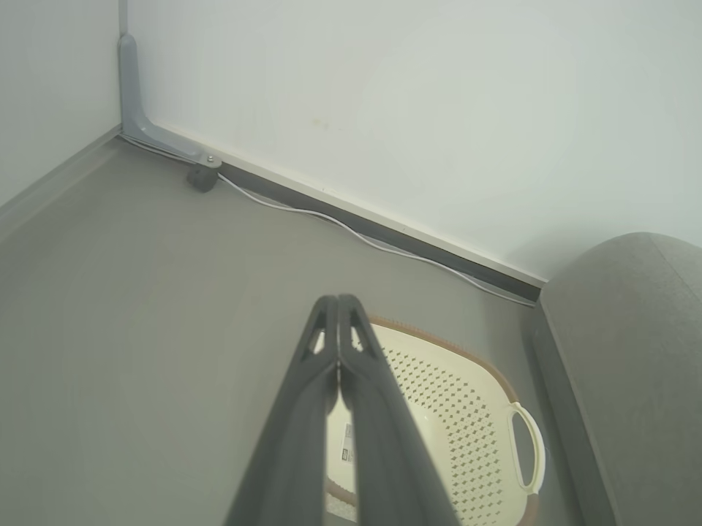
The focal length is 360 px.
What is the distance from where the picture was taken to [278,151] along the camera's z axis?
791mm

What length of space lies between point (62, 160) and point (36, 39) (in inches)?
7.81

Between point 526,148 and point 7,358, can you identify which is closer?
point 7,358

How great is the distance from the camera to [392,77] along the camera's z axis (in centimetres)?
65.8

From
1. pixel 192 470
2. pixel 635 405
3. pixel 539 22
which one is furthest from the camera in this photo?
pixel 539 22

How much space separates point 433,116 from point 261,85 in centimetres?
34.0

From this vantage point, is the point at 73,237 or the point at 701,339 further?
the point at 73,237

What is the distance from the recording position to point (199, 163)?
76.8cm

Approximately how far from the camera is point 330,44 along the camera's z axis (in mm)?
636

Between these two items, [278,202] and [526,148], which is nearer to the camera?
[526,148]

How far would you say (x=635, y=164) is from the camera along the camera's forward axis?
2.286ft

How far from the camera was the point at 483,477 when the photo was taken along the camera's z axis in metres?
0.468

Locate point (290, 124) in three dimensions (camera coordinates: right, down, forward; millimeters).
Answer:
(-124, -289, 746)

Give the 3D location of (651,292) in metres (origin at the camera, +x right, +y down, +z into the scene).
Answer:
(0.471, 0.046, 0.544)

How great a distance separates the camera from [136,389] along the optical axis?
466 mm

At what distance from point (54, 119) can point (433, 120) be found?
656 mm

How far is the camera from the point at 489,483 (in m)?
0.455

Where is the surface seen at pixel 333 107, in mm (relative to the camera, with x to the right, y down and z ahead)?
(-34, -309, 710)

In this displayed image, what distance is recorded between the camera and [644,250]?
23.81 inches

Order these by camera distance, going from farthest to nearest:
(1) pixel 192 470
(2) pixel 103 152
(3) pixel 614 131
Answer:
(2) pixel 103 152 > (3) pixel 614 131 > (1) pixel 192 470

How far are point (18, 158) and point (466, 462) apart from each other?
0.808m

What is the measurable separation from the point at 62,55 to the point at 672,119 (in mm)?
1028

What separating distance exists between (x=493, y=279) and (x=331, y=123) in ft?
1.868
